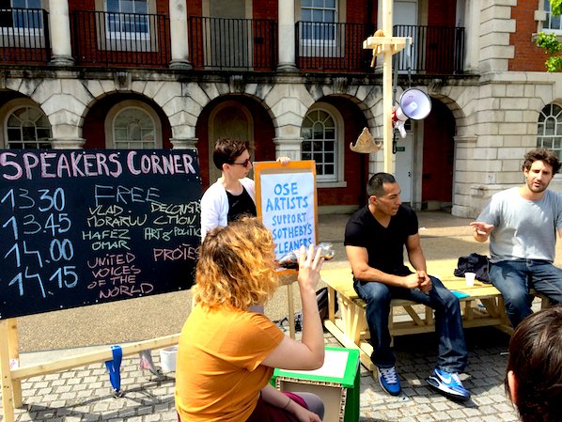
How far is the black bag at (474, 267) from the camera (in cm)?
416.4
